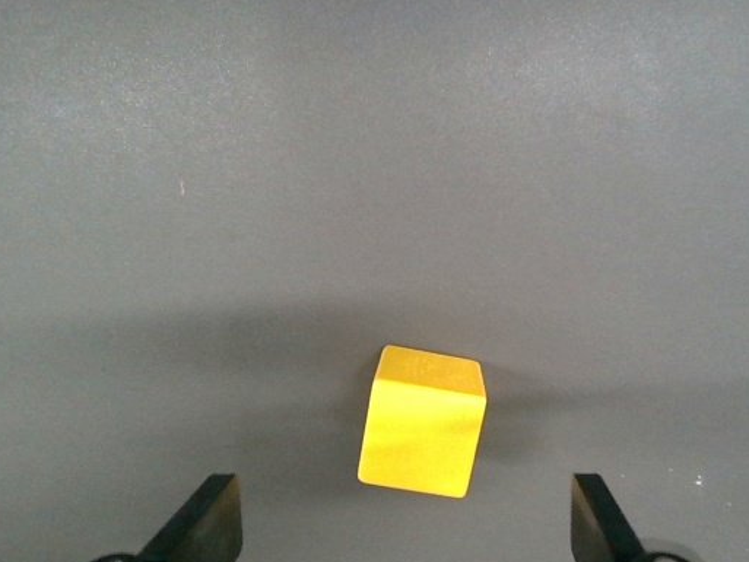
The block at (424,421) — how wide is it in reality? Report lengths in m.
0.05
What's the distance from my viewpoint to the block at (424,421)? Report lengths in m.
0.24
